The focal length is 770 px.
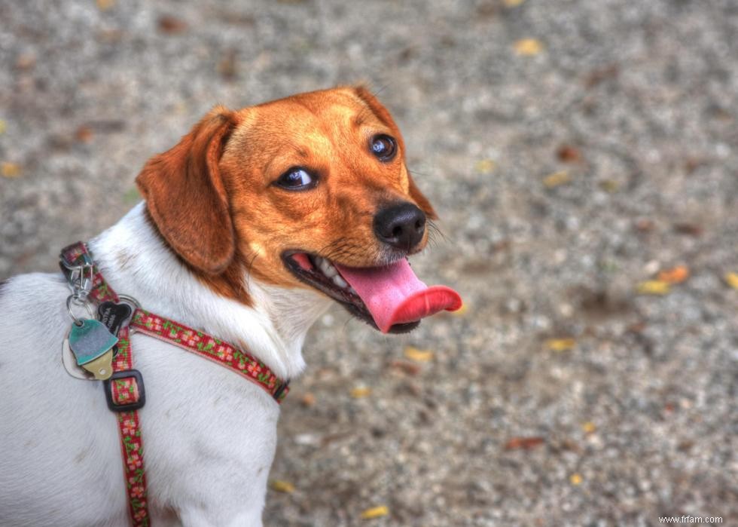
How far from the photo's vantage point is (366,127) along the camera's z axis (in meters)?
3.00

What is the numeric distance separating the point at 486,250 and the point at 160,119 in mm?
2896

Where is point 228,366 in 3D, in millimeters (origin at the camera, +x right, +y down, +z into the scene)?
(-476, 347, 2598)

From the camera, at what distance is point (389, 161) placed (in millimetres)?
3043

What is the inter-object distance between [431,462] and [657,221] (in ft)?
8.13

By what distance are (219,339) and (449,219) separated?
3052mm

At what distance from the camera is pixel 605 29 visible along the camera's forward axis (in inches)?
272

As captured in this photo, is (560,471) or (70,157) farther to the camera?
(70,157)

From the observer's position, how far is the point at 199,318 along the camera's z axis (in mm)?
2623

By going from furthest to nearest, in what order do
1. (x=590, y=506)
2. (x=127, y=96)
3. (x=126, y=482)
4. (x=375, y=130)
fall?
(x=127, y=96)
(x=590, y=506)
(x=375, y=130)
(x=126, y=482)

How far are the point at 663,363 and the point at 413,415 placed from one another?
4.80 feet

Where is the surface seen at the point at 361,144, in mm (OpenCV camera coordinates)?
(-28, -460, 2961)

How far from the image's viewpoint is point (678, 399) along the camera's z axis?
13.6 feet

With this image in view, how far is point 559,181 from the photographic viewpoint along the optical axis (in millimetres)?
5625

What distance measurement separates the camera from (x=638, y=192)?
5473mm

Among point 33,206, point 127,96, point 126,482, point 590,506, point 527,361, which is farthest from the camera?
point 127,96

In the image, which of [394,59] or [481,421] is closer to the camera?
[481,421]

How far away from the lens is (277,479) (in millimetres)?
3828

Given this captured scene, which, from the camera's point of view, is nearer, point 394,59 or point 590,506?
point 590,506

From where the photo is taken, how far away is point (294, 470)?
3873 millimetres

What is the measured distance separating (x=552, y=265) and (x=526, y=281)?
23cm

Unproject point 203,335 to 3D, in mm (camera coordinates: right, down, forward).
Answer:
(-556, 243, 2576)

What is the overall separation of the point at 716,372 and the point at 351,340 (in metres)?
2.08
